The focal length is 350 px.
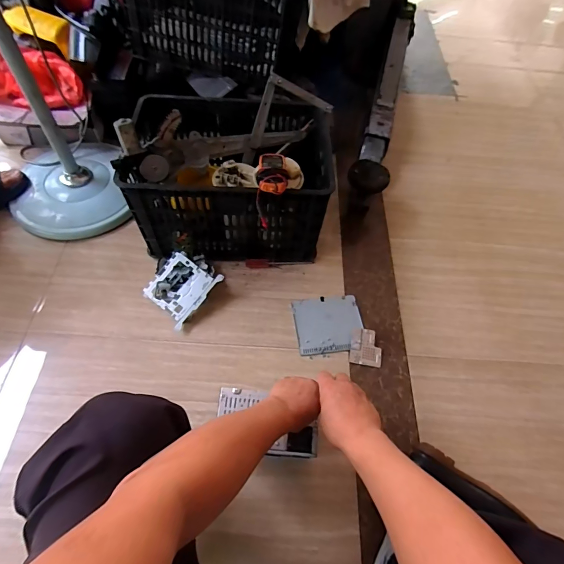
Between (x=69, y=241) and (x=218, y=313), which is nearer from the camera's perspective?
(x=218, y=313)

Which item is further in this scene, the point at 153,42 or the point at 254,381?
the point at 153,42

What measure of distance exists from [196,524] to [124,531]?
0.091 meters

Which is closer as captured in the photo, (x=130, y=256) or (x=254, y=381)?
(x=254, y=381)

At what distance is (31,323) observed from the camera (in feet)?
2.972

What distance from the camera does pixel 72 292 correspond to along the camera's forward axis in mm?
953

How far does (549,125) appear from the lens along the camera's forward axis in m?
1.421

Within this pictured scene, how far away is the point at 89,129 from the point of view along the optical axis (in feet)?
4.046

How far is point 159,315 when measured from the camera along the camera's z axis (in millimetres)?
923

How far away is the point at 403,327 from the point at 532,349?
33.7cm

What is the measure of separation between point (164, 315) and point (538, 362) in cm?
97.0

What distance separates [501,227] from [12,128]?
1.679 m

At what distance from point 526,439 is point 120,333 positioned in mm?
997

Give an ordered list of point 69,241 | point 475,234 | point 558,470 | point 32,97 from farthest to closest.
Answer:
point 475,234
point 69,241
point 32,97
point 558,470

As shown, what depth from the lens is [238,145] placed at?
921 mm

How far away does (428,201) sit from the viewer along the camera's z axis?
123.6cm

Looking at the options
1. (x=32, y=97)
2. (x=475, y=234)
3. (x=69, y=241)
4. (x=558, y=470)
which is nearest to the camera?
(x=558, y=470)

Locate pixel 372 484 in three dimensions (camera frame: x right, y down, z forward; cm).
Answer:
(9.9, 22.1, 38.7)

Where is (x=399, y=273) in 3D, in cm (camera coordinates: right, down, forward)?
(34.7, -2.5, 104.7)

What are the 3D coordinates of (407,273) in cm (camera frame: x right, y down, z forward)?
(37.1, -2.5, 104.7)

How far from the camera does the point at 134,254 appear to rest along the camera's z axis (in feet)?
3.410

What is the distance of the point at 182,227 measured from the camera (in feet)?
3.014

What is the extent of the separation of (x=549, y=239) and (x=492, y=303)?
347 mm
